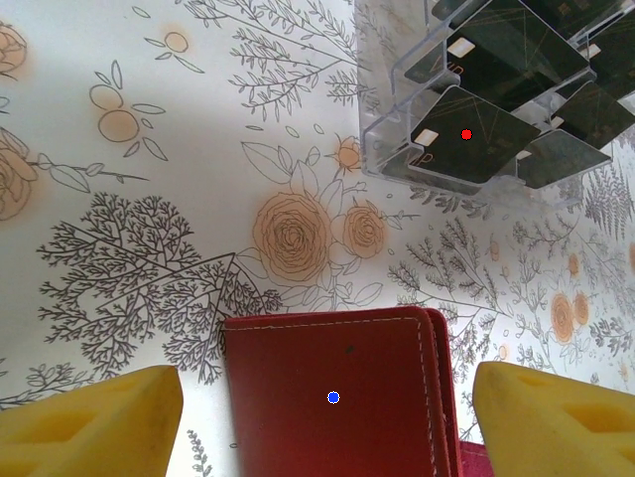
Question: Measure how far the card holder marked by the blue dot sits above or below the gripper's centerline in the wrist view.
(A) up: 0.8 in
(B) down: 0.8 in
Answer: (B) down: 0.8 in

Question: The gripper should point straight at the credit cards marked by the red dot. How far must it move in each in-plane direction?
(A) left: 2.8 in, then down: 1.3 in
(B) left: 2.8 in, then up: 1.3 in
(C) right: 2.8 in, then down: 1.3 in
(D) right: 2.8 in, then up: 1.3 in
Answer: (D) right: 2.8 in, then up: 1.3 in

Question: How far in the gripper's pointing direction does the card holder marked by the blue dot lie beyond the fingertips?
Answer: 0.5 in.

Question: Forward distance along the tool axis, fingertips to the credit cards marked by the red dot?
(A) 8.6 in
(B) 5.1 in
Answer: (B) 5.1 in

